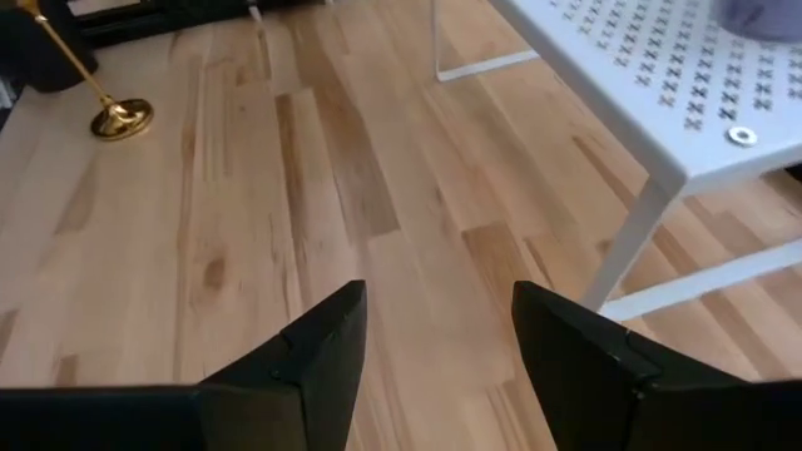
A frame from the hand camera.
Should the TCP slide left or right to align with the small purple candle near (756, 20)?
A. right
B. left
A. right
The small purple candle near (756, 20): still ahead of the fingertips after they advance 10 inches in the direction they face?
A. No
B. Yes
A. No
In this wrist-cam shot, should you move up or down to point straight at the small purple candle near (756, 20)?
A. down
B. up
B. up
